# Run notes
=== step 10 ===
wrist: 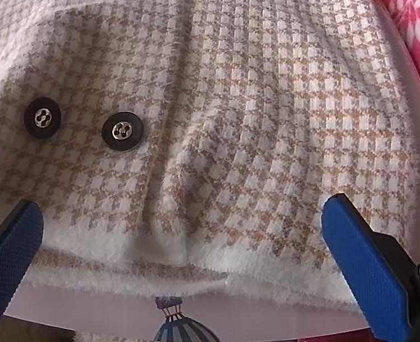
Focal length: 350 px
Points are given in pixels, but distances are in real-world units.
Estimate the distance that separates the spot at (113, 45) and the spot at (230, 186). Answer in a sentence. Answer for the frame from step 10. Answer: The spot at (113, 45) and the spot at (230, 186) sit about 14.0 centimetres from each other.
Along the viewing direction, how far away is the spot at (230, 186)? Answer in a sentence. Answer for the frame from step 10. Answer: The distance from the camera to the spot at (230, 186) is 21.1 centimetres.
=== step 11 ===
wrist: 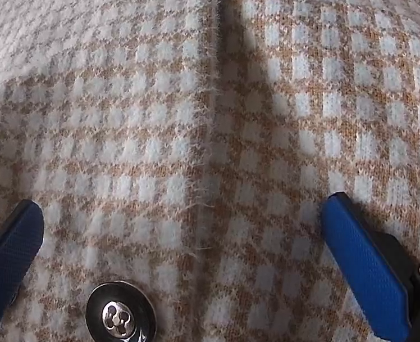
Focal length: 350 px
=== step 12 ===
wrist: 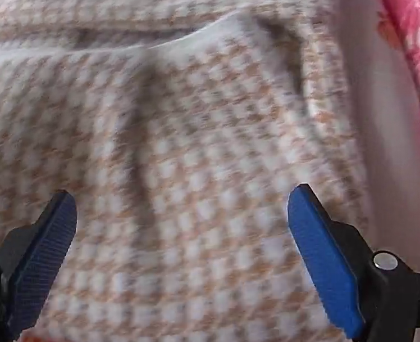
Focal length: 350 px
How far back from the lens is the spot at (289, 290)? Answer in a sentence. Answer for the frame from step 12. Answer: The estimated depth of the spot at (289, 290) from the camera is 11.8 centimetres.
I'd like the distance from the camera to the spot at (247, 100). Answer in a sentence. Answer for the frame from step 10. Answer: The range from the camera to the spot at (247, 100) is 23.4 centimetres.
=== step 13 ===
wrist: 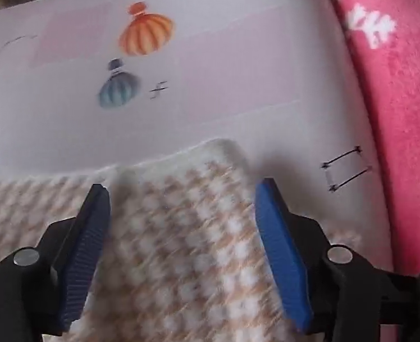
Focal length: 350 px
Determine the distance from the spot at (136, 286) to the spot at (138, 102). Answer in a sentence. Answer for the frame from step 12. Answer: Measured in 3D, the distance from the spot at (136, 286) to the spot at (138, 102) is 9.6 centimetres.
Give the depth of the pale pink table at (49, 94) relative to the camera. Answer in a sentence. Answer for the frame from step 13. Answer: From where the picture was taken, the pale pink table at (49, 94) is about 31.8 centimetres away.
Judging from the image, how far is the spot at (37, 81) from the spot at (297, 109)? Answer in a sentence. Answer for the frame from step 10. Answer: The distance separating the spot at (37, 81) and the spot at (297, 109) is roughly 18.1 centimetres.
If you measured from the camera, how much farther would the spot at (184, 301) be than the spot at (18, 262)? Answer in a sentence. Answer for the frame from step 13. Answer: The difference in camera distance, the spot at (184, 301) minus the spot at (18, 262), is 9.2 centimetres.
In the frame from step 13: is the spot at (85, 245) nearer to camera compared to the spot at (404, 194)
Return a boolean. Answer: True
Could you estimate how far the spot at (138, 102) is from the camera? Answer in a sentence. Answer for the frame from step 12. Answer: The distance from the camera to the spot at (138, 102) is 17.9 centimetres.
